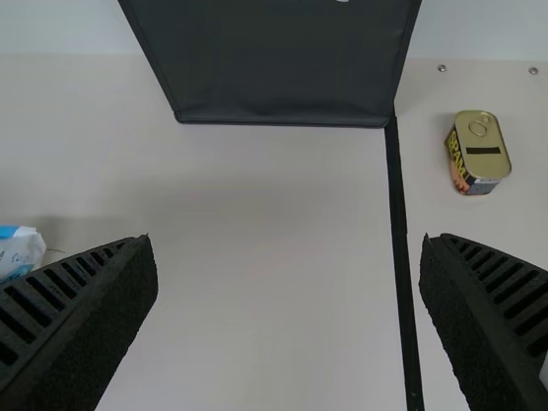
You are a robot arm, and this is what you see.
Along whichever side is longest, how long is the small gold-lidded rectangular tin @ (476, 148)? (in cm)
10.6 centimeters, roughly.

